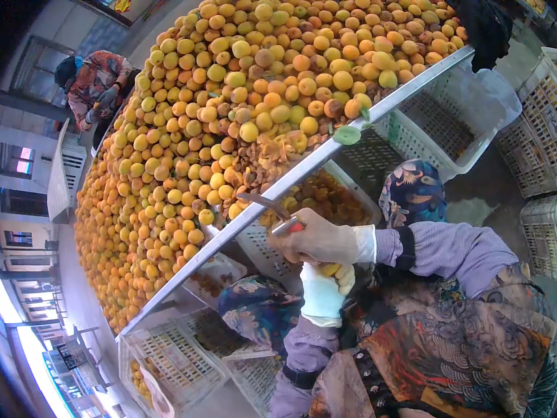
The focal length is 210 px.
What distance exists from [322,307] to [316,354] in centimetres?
8.0

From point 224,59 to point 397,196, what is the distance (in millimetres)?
491

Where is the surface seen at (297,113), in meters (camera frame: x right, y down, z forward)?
(0.036, -0.201, 0.415)

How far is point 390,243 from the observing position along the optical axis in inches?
10.01

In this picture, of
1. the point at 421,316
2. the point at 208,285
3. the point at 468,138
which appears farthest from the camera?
the point at 208,285

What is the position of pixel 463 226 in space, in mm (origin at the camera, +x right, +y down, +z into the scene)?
(260, 23, 216)

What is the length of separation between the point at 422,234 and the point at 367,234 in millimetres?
82

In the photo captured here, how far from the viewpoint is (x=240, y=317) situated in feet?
1.312

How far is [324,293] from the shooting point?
303 mm

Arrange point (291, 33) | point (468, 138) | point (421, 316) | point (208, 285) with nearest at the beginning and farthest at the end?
point (421, 316), point (291, 33), point (468, 138), point (208, 285)

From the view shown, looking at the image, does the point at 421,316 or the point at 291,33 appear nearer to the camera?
the point at 421,316

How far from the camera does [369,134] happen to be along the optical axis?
2.481 feet

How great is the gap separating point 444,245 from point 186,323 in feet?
3.243

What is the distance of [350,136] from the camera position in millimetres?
349

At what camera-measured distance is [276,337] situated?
0.395 meters

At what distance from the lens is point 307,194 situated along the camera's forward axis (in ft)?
2.407

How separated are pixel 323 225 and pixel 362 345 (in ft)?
0.659

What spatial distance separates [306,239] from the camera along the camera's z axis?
0.255 m

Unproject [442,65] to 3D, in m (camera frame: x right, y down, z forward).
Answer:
(0.345, -0.318, 0.277)

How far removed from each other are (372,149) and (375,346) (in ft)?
2.370

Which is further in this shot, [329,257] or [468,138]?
[468,138]

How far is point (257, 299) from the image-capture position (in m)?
0.425
